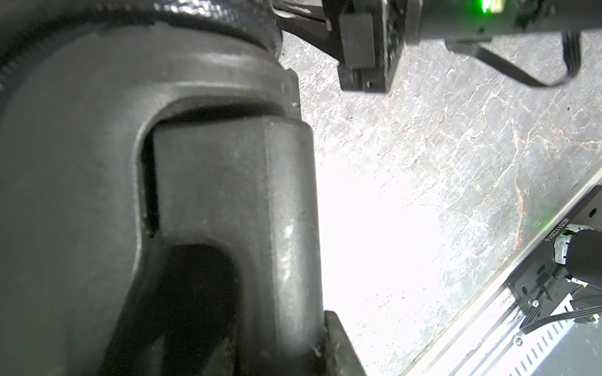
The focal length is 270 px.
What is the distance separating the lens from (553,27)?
11.9cm

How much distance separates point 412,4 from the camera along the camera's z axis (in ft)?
0.412

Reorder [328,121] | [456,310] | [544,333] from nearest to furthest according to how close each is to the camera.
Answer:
1. [328,121]
2. [456,310]
3. [544,333]

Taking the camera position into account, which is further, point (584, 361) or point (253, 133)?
point (584, 361)

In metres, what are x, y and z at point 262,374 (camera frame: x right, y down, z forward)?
(-0.009, 0.042, 0.065)

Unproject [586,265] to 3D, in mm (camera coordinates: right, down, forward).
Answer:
(335, 85, 349)

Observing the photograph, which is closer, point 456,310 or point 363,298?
point 363,298

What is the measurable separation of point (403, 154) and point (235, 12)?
11.42 inches

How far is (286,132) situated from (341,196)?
0.241m

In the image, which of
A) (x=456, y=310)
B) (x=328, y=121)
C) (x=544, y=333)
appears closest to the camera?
(x=328, y=121)

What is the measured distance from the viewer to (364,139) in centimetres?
30.6

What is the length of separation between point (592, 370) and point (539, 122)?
330mm

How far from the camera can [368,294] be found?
0.314 m

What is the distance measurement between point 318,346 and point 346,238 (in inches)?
9.38

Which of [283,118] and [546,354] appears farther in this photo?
[546,354]

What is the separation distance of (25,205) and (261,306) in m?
0.057

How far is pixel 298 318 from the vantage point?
6.7 cm

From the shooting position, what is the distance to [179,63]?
59 millimetres

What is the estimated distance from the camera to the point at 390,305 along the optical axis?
323 mm

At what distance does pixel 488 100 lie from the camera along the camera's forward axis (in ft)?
1.152

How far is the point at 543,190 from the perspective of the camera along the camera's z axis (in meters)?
0.381

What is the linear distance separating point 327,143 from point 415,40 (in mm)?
158

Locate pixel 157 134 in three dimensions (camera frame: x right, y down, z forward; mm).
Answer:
(-33, -12, 60)
